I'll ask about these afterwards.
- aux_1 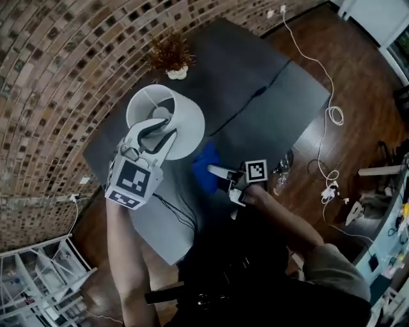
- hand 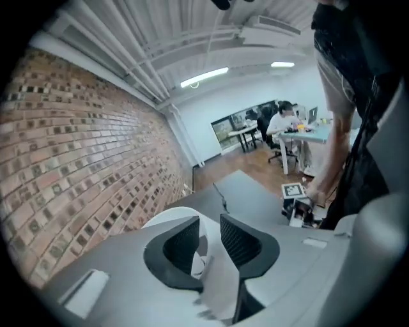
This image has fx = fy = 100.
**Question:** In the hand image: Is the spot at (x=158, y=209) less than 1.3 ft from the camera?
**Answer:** Nope.

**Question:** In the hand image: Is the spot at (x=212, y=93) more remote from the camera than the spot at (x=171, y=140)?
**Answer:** Yep.

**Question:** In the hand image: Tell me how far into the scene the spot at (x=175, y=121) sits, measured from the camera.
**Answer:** 10.0 ft.

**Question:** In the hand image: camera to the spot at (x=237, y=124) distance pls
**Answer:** 11.6 ft.

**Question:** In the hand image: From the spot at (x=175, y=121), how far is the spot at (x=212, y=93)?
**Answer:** 5.2 ft.

